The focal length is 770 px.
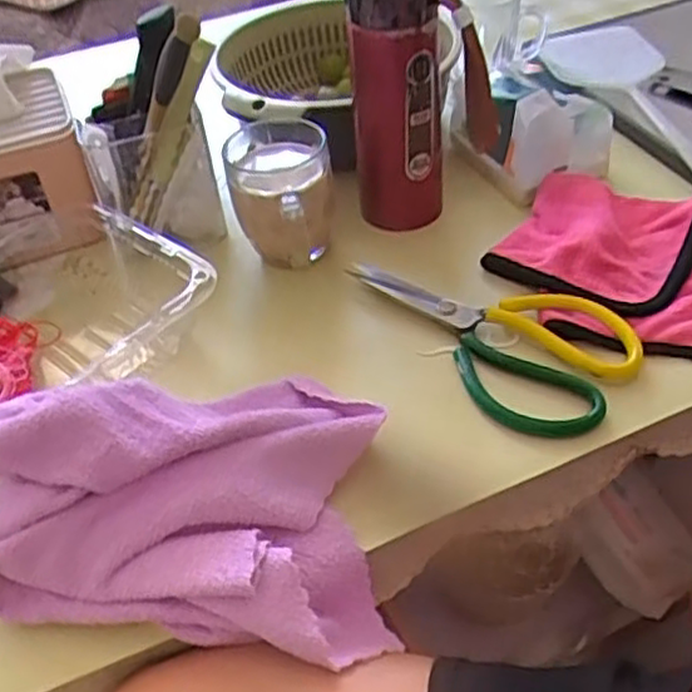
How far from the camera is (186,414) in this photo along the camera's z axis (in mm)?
439

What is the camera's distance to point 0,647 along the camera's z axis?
0.393 metres

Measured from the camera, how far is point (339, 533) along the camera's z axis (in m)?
0.419

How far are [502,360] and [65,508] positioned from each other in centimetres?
27.6

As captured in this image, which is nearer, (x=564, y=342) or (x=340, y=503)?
(x=340, y=503)

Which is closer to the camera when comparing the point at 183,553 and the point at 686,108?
the point at 183,553

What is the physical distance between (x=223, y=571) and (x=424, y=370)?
0.644 feet

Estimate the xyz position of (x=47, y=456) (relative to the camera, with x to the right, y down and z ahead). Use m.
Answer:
(-0.149, 0.055, 0.388)

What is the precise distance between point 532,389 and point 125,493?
0.824 feet

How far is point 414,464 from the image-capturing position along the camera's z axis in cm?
45.1

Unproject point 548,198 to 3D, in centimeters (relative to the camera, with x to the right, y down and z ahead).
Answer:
(15.8, -11.5, 59.7)

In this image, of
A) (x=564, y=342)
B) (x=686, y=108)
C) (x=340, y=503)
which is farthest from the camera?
(x=686, y=108)

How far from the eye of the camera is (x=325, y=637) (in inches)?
15.35

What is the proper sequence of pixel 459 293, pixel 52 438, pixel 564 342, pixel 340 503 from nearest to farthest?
pixel 52 438, pixel 340 503, pixel 564 342, pixel 459 293

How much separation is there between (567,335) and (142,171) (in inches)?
12.73

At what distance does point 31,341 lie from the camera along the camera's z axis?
54.8 cm

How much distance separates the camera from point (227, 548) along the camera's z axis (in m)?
0.390

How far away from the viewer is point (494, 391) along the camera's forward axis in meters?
0.483

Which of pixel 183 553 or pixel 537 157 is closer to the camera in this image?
pixel 183 553

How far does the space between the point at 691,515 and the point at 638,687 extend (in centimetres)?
40.4

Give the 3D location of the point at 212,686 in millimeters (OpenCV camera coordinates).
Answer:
(-64, 163, 370)

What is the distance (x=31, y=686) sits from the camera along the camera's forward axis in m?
0.380

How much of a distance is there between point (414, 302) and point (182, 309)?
0.520 feet
